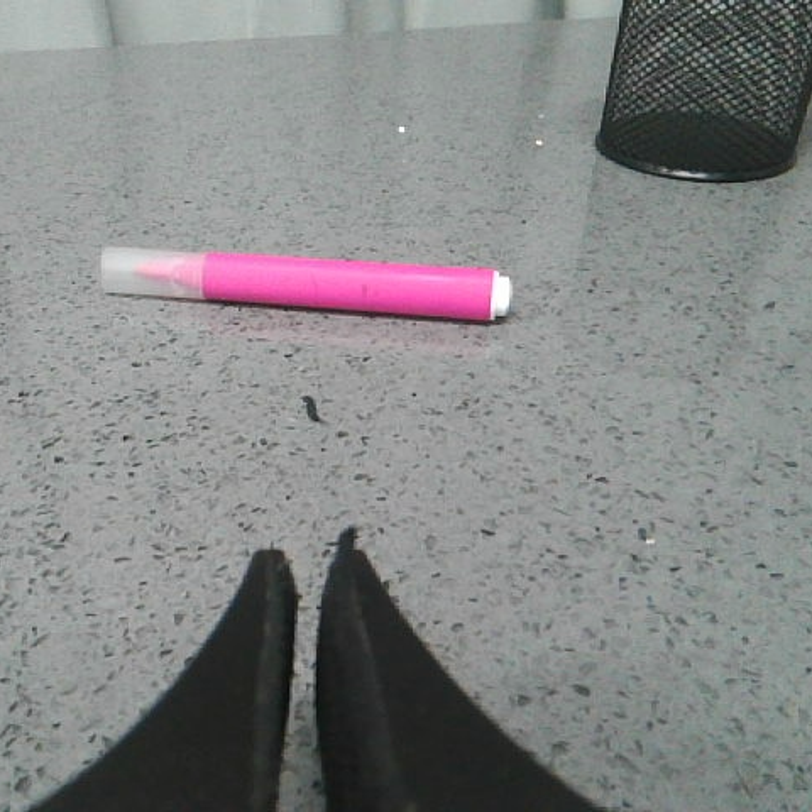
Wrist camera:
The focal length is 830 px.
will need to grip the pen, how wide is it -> 0.016 meters.
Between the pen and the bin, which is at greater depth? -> The bin.
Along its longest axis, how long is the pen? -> 0.135 meters.
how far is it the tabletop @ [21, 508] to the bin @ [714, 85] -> 0.305 meters.
